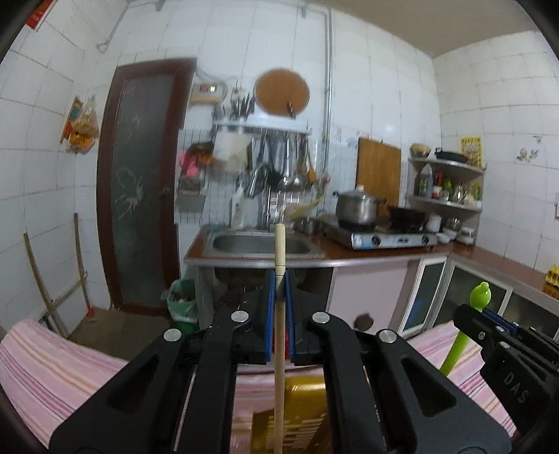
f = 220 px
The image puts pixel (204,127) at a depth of 1182 mm.
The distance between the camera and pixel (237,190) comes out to 1282 mm.
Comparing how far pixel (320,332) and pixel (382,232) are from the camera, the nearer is pixel (320,332).
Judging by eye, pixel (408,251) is 1048 mm from the camera.
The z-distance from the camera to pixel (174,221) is 1275 mm.
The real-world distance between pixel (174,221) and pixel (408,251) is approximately 1426 mm.
